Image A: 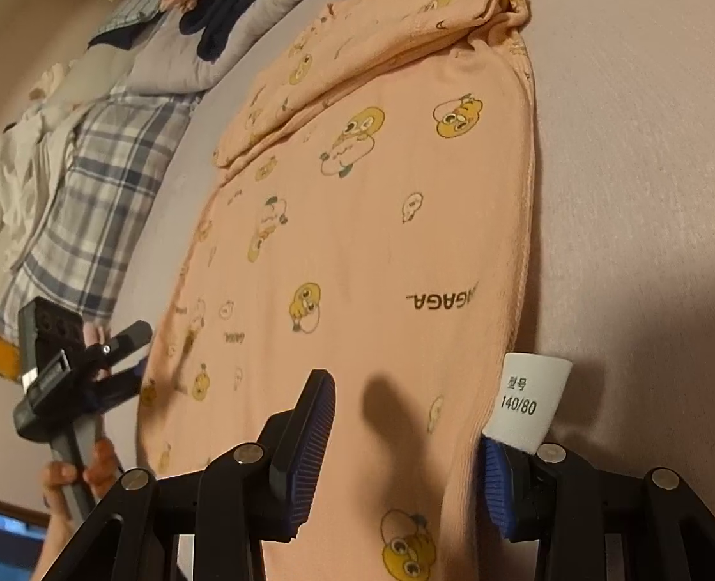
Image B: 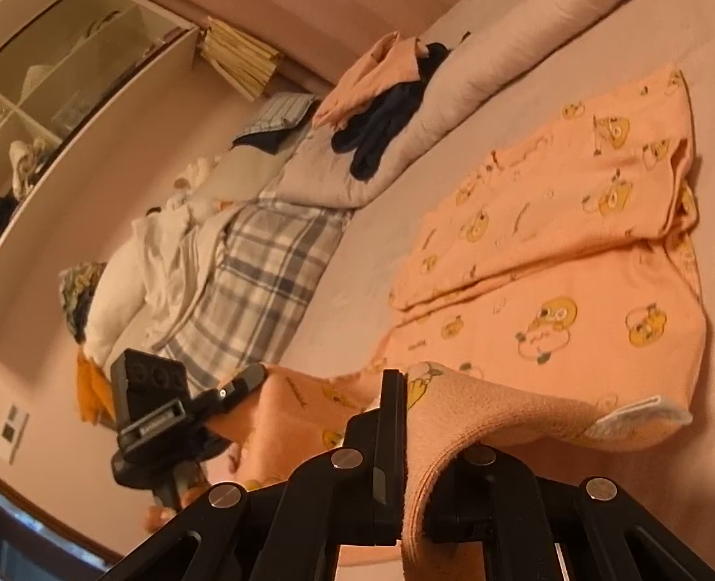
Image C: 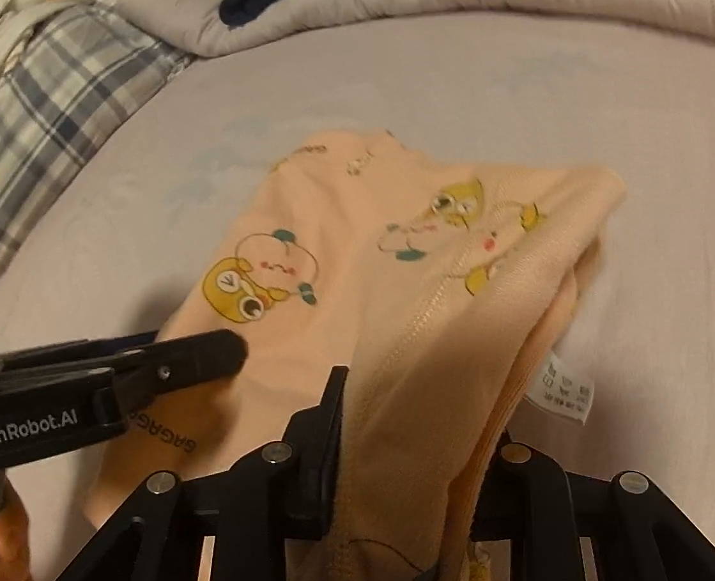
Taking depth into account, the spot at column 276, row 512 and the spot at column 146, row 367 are 3.0 inches apart.
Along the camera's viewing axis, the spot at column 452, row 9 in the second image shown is 40.9 inches out.
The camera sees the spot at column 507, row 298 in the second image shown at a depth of 10.0 inches.
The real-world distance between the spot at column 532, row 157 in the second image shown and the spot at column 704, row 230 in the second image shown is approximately 8.1 inches.
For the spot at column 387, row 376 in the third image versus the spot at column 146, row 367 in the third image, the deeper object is the spot at column 146, row 367 in the third image.
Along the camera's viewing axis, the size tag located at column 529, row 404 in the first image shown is 3.0 inches out.
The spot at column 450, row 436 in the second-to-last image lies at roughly 3.2 inches from the camera.
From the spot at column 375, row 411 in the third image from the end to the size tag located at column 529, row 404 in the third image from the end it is 2.1 inches.
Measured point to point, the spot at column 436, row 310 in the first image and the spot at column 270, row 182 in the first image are 6.6 inches apart.
